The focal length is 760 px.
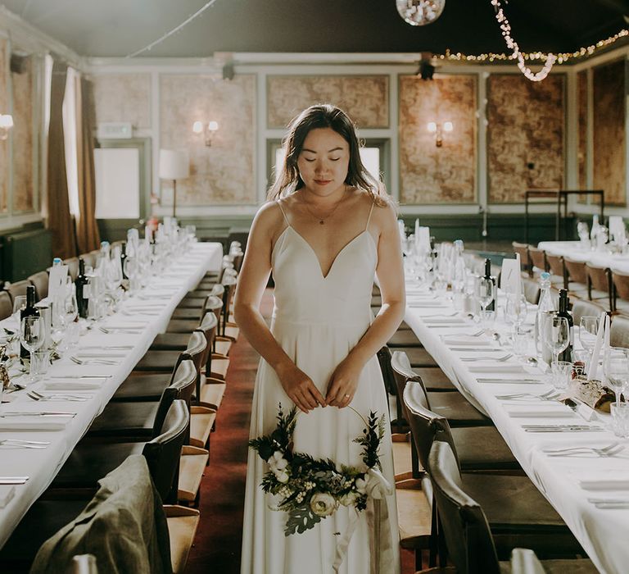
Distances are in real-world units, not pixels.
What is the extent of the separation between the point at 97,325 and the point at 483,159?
975 cm

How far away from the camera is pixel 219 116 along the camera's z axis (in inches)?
488

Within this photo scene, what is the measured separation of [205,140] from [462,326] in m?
8.99

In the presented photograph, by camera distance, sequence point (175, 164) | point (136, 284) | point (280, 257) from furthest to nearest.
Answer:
point (175, 164)
point (136, 284)
point (280, 257)

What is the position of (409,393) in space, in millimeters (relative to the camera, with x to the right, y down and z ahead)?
(317, 353, 2529)

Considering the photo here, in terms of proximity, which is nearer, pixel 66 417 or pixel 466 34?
pixel 66 417

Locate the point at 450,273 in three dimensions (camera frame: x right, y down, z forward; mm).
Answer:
(1039, -104, 5832)

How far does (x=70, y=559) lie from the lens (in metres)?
1.44

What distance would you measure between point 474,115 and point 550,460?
1135cm

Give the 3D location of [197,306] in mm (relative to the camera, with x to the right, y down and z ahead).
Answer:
(-1017, 168, 6633)

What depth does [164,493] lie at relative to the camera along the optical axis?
2205 millimetres

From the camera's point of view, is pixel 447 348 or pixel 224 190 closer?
pixel 447 348

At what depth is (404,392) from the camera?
2.58 metres

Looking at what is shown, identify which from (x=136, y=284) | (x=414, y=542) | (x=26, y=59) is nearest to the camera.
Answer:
(x=414, y=542)

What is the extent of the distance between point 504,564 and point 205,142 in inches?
433

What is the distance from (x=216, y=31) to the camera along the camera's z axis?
12047mm

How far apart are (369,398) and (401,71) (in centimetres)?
1099

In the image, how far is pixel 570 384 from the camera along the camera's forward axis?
2.57 m

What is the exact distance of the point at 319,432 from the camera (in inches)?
85.5

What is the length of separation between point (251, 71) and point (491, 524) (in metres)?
10.9

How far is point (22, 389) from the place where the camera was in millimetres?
2725

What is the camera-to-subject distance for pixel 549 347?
293cm
